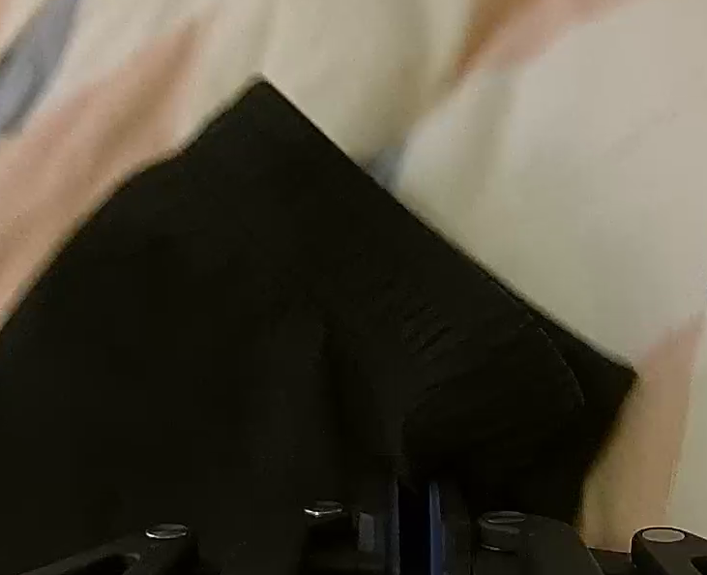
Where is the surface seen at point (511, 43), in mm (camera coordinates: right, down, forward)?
(58, -93, 259)

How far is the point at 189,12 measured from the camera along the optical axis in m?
0.33

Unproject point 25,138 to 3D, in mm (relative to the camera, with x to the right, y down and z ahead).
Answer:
(-168, -76, 338)

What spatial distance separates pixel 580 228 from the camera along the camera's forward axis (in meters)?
0.20

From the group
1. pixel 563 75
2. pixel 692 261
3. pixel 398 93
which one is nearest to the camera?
pixel 692 261

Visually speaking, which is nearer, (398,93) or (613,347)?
(613,347)

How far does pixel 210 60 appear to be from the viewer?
30.8 centimetres

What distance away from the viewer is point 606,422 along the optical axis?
0.535 feet

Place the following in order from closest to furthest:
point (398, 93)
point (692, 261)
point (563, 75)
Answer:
point (692, 261) → point (563, 75) → point (398, 93)

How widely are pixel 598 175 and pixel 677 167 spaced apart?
0.03 m

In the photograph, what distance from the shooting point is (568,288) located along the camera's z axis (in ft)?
0.64

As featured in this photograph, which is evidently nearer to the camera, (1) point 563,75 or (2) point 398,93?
(1) point 563,75

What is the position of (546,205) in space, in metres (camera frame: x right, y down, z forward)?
(0.058, -0.025, 0.213)

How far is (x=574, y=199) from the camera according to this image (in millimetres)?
207

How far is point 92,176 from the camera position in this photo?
303mm

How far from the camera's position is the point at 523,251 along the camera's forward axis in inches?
8.32

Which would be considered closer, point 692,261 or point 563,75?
point 692,261

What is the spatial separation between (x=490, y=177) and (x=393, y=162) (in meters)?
0.04

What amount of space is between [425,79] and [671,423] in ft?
0.54

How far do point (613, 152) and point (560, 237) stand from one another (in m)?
0.03

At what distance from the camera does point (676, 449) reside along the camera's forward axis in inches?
6.13

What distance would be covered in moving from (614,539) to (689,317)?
0.06 m

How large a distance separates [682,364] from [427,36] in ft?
0.56
